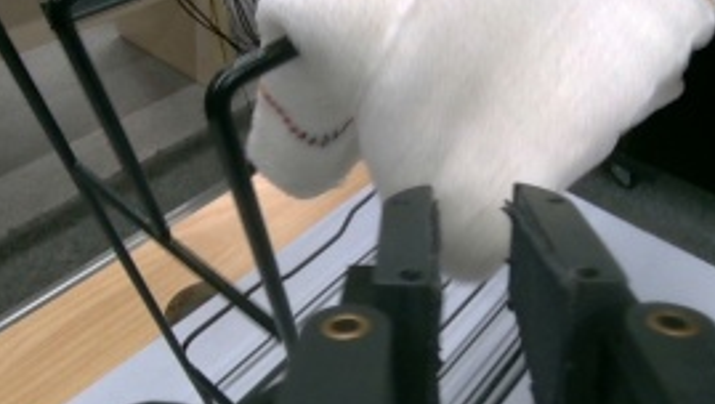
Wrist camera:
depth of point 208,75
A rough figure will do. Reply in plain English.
Somewhere near 169cm.
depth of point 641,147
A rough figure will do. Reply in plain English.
Somewhere near 130cm.
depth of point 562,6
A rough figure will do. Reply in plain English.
Somewhere near 13cm.
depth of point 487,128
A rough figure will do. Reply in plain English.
Somewhere near 11cm.
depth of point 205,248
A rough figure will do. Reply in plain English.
Somewhere near 45cm.
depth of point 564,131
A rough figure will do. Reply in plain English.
Somewhere near 12cm.
